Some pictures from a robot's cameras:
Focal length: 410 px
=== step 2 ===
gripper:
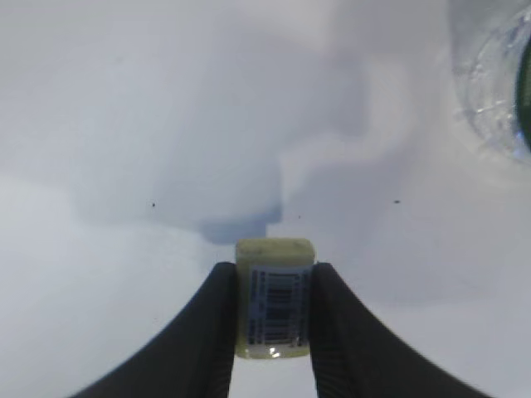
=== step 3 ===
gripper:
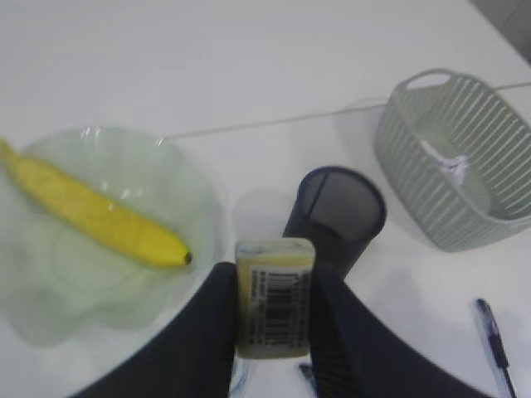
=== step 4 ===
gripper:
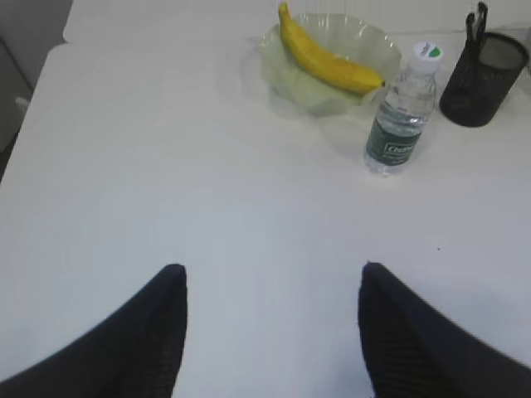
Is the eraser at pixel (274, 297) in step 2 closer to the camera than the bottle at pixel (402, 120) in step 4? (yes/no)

yes

